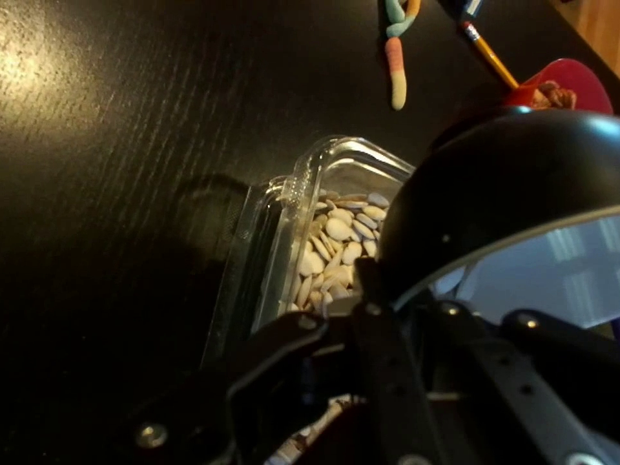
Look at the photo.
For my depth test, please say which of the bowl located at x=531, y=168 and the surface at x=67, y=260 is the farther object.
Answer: Ranking the bowl located at x=531, y=168 and the surface at x=67, y=260 by depth, the farther comes out as the surface at x=67, y=260.
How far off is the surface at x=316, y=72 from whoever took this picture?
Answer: Seen from the camera, the surface at x=316, y=72 lies at a depth of 13.3 inches.
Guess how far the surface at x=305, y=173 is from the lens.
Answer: The range from the camera to the surface at x=305, y=173 is 9.5 inches.
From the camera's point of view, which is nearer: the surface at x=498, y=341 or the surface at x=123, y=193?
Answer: Comparing the surface at x=498, y=341 with the surface at x=123, y=193, the nearer to the camera is the surface at x=498, y=341.
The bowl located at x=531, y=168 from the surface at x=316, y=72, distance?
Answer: The real-world distance between the bowl located at x=531, y=168 and the surface at x=316, y=72 is approximately 9.5 inches.
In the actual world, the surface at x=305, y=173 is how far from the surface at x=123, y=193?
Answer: Straight-line distance, the surface at x=305, y=173 to the surface at x=123, y=193: 4.0 inches.
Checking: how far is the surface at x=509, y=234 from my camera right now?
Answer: The estimated depth of the surface at x=509, y=234 from the camera is 4.6 inches.
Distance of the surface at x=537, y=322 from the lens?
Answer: The depth of the surface at x=537, y=322 is 4.7 inches.
